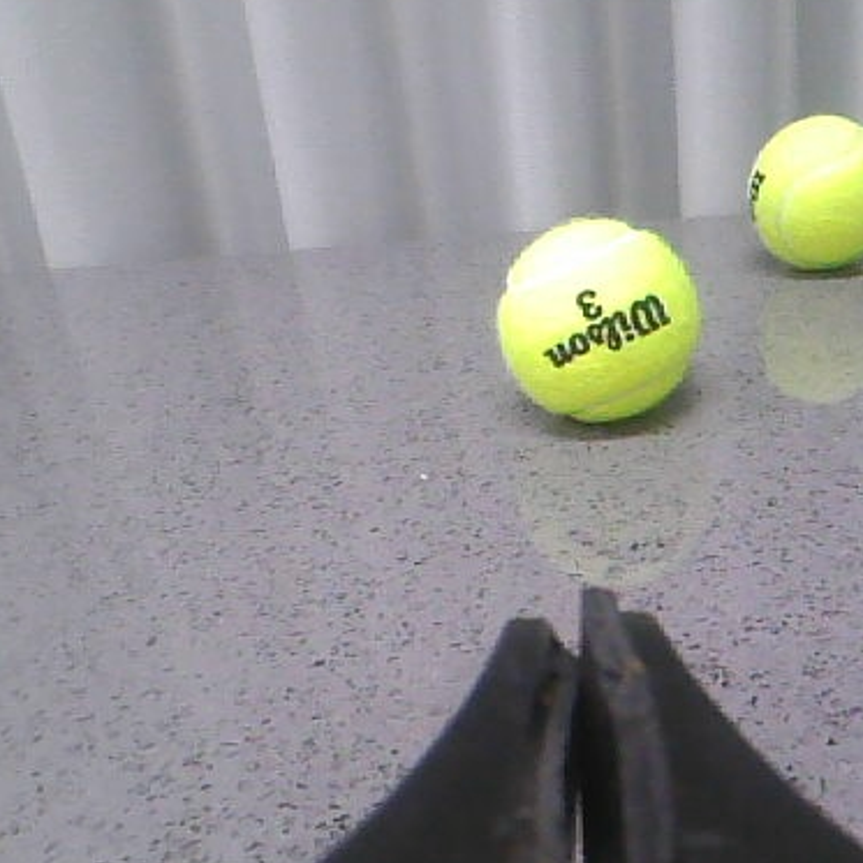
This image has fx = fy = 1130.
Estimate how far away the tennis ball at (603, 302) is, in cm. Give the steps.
True span ≈ 6.6 cm
Edges: (570, 415), (627, 224)
Span in the image = √((627 - 570)² + (415 - 224)²) = 199 px
Depth = focal length · true span / span in the image = 1130 · 6.6 / 199 = 37.5 cm
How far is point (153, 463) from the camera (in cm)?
40.3
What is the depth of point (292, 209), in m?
0.662
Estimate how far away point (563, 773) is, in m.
0.093
